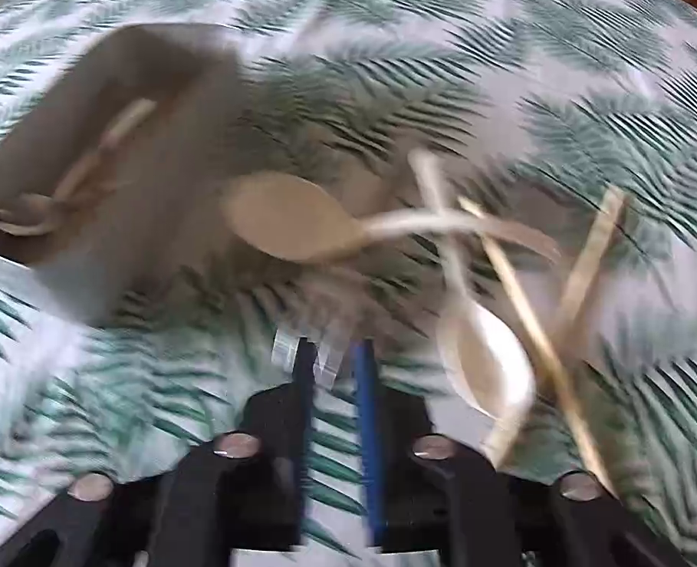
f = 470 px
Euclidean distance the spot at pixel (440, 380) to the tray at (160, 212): 16 centimeters
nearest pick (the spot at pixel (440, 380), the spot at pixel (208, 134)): the spot at pixel (440, 380)
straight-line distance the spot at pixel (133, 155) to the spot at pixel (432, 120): 20 centimeters
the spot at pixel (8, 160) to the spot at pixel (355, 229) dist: 22 centimeters
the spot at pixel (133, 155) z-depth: 28 centimeters
